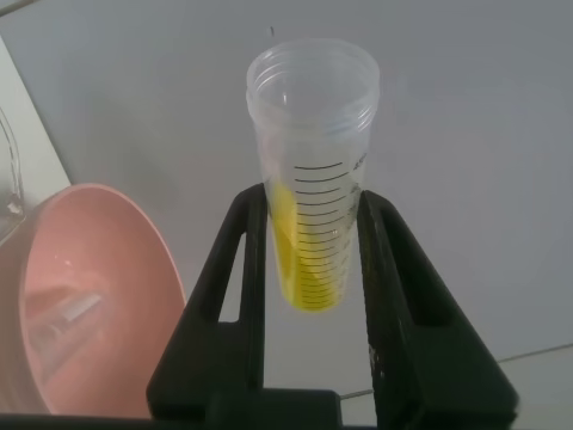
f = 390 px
distance pixel <121, 155> to the tube @ <310, 227>: 237 mm
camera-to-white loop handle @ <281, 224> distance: no white loop handle in this image
pixel <438, 78> camera distance: 288 mm
